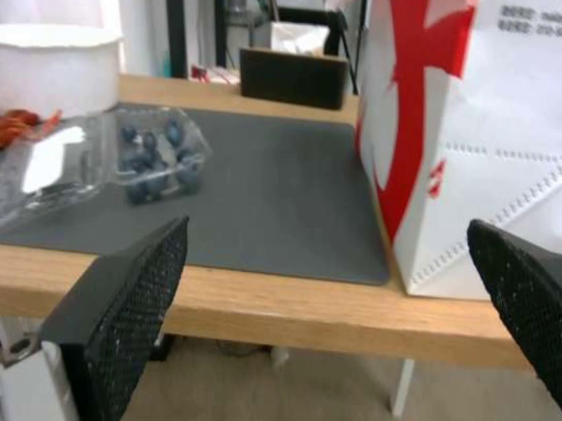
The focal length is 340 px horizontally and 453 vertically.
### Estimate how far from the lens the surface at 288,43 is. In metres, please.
0.735 metres.

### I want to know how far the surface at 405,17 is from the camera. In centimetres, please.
25.3 centimetres.

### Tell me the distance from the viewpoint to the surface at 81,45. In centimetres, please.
51.8 centimetres.

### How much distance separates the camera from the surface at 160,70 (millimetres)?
1051 millimetres.

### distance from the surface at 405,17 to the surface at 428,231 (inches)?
5.0 inches.

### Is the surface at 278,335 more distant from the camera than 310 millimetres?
No.

